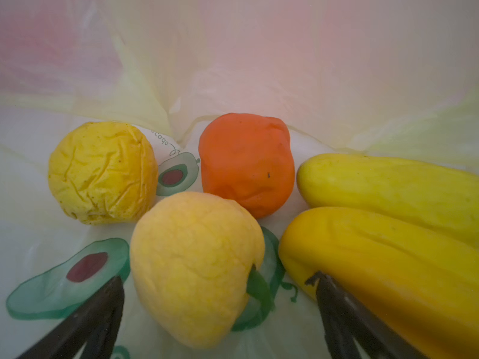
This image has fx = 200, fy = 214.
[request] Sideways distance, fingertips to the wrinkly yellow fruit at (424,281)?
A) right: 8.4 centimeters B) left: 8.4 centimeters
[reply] A
